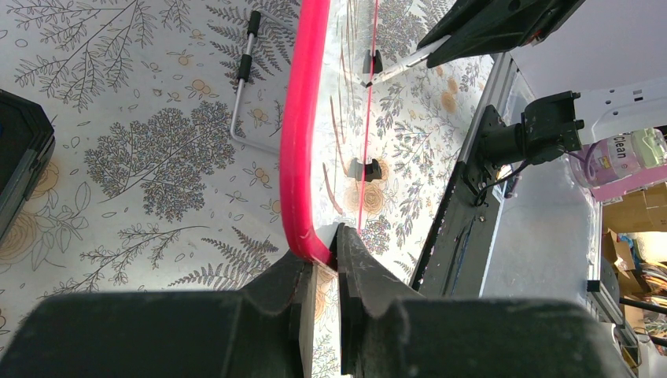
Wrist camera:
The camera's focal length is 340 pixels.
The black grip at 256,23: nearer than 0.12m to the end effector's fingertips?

nope

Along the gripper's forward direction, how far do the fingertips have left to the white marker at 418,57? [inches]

approx. 7.6in

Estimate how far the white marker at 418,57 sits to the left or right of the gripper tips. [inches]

right 2.9in

